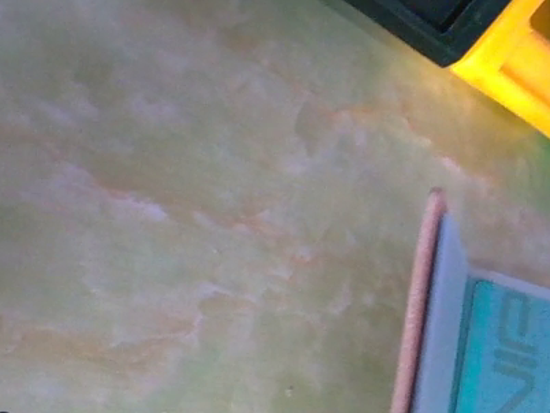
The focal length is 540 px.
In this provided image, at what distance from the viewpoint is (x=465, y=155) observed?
25.7cm

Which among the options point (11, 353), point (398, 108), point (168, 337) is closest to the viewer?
point (11, 353)

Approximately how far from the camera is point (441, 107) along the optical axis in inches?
9.87

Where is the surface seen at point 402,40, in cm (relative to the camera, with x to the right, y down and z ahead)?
(4.6, -6.0, 20.0)

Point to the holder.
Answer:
(428, 368)

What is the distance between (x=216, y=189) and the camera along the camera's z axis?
0.574 feet

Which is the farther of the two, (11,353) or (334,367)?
(334,367)

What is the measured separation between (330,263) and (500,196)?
0.387 feet

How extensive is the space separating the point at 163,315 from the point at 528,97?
6.90 inches

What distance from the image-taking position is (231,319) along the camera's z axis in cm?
17.1

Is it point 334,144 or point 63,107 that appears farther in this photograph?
point 334,144

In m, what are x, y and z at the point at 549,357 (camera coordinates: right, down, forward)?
(0.118, 0.065, 0.229)

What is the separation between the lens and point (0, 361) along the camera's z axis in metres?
0.131

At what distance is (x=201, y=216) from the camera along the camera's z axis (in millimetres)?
170

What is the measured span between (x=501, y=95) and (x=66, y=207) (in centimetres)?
17.5

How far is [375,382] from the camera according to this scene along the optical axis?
0.204 meters

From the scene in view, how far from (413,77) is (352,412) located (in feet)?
0.475

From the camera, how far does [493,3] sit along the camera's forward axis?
0.196m
